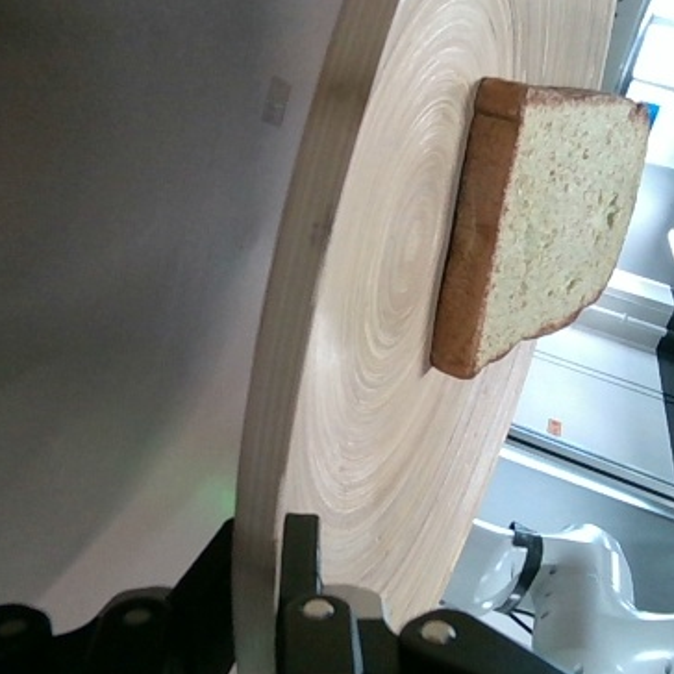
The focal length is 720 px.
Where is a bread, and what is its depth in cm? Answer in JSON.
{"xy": [552, 156], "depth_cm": 24.0}
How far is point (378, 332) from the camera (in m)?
0.207
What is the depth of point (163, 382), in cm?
34.4
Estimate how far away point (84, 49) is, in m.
0.211
